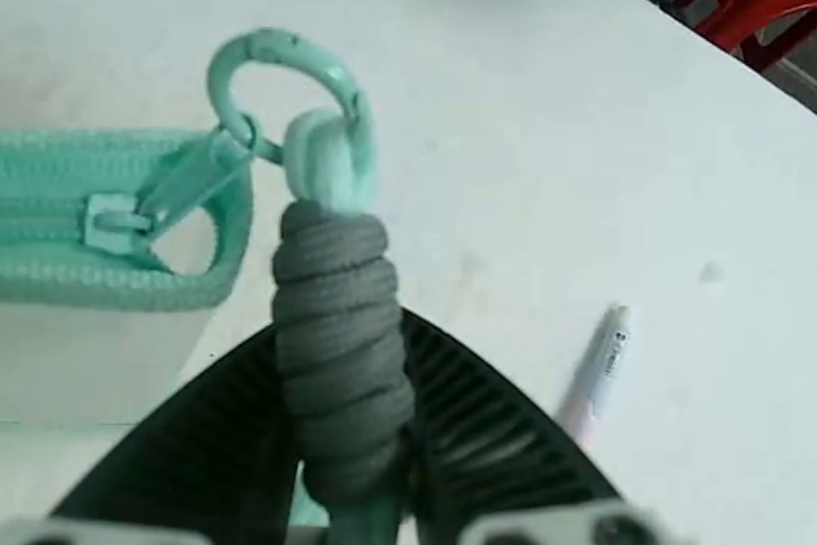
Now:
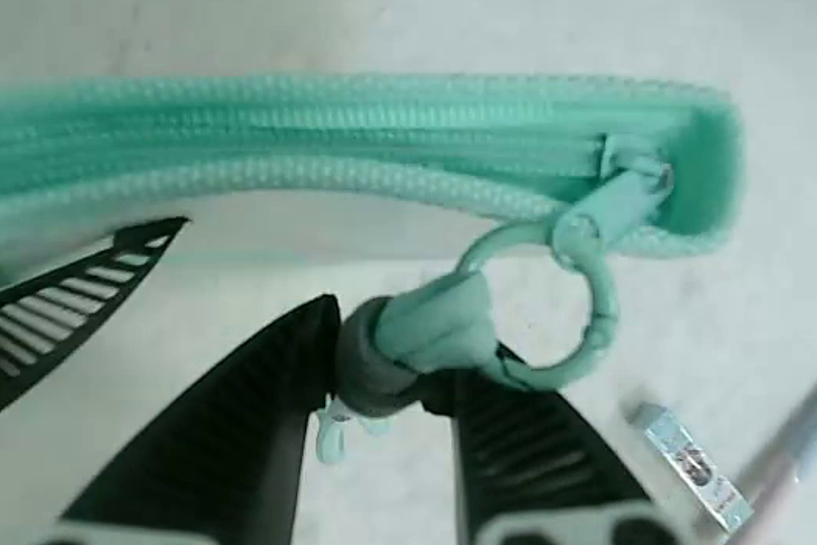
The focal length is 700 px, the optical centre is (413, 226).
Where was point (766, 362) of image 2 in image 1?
[545, 321]
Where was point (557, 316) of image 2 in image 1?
hidden
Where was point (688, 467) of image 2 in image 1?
hidden
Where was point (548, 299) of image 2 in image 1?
hidden
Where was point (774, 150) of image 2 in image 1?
[506, 143]
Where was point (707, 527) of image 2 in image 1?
hidden
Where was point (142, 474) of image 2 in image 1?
on the gripper
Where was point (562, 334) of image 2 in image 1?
hidden
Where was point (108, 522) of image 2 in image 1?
on the gripper
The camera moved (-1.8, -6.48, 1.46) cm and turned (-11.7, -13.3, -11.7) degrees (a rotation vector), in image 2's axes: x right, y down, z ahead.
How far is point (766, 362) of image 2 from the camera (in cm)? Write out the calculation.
In image 1: (545, 321)
Lens distortion: small
Without the rotation = (545, 321) rotated by (11.7, 13.3, 11.7) degrees = (712, 223)
Disparity in y = 223 - 362 = -139 px
Pixels from centre = 223 - 226 = -3 px
Depth = (focal length * move down - pixels from centre * move ahead) / disparity = (700 * (-6.48) - (-3) * 1.46) / (-139) = (-4536 - (-4.38)) / (-139) = -4531.62 / (-139) = 32.6 cm
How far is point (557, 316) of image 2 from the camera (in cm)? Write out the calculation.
In image 1: hidden, so can't triangulate
Depth ~ 31.5 cm
